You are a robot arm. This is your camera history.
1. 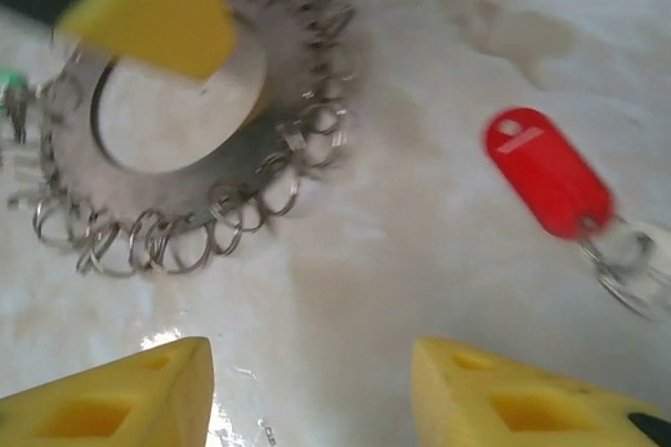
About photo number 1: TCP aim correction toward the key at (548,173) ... 73 mm to the right, then 4 mm up
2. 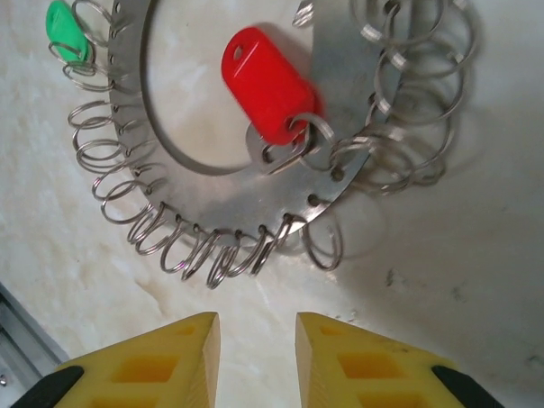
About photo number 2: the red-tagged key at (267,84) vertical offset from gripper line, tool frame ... 56 mm up
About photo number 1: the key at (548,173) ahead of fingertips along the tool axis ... 71 mm
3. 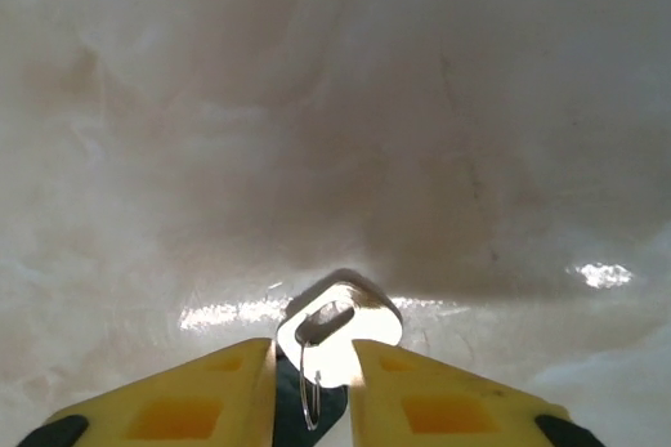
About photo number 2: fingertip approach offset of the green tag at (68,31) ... 136 mm
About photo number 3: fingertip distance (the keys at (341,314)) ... 18 mm
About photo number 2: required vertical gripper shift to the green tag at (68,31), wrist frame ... 70 mm up
